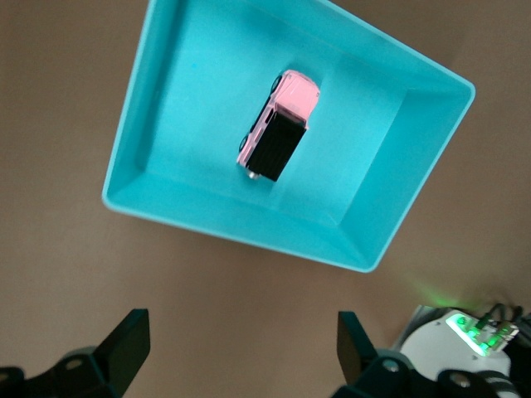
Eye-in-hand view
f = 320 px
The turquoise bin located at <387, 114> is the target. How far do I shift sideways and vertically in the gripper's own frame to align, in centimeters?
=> right: 17.5, up: 14.4
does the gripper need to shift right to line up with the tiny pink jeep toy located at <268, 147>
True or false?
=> True.
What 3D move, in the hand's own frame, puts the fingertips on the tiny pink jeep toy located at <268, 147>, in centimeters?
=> right: 1.4, up: 9.6, forward: 21.4
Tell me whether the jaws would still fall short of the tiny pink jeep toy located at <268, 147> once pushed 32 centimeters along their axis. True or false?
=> False.
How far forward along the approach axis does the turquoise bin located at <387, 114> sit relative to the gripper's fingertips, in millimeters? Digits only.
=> 282
